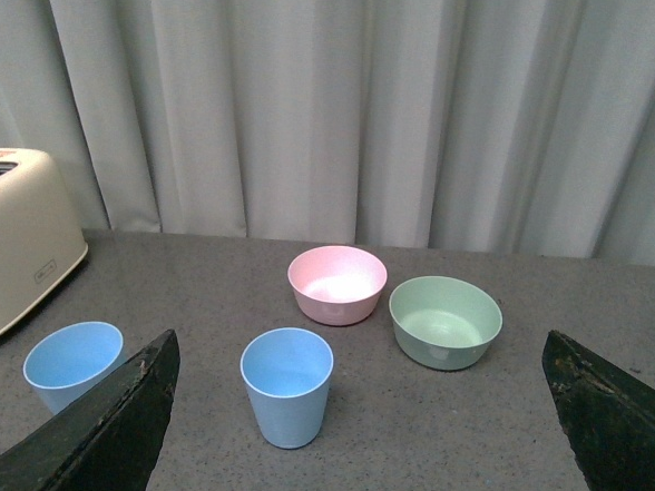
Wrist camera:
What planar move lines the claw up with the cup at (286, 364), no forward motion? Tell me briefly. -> Jog 3.6 centimeters left and 23.3 centimeters down.
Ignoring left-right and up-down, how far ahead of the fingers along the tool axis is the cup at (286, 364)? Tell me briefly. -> 22.2 centimeters.
